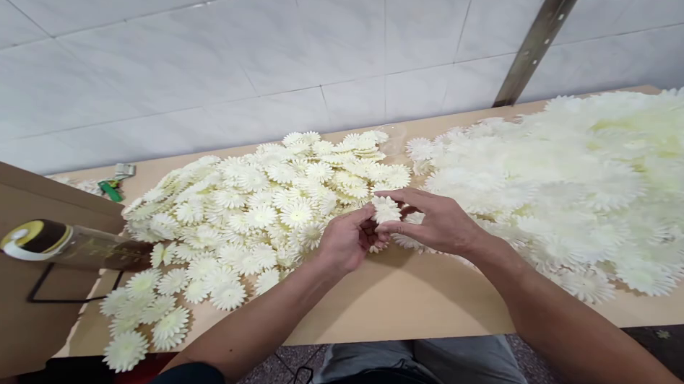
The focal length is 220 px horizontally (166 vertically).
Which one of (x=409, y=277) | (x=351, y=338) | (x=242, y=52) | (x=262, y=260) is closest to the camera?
(x=351, y=338)

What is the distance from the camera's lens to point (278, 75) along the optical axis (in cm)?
50.7

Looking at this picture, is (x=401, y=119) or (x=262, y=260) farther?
(x=401, y=119)

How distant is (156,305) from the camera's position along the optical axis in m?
0.368

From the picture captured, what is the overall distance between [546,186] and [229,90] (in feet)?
2.155

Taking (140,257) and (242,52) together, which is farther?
(242,52)

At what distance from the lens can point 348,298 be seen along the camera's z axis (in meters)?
0.339

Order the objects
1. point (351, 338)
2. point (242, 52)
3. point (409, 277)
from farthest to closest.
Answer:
point (242, 52) → point (409, 277) → point (351, 338)

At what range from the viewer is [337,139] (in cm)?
59.8

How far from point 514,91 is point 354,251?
0.658m

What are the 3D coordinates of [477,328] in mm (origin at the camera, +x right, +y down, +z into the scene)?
(182, 244, 292)

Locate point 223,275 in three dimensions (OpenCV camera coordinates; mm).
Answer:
(-205, 192, 377)

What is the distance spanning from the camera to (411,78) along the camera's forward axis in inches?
21.34

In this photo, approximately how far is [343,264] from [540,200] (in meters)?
0.314

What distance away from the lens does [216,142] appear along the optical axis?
0.683 meters

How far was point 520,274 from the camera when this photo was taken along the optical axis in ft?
0.815

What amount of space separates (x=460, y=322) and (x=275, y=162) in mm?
455

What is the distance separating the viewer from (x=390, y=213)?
0.305m

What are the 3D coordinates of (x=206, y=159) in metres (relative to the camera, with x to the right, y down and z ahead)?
(-0.371, -0.117, 0.618)

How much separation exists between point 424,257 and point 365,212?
0.152 meters

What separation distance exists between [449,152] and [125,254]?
2.133 feet

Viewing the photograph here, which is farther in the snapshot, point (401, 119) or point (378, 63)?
point (401, 119)

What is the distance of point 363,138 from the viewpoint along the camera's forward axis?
0.573 meters
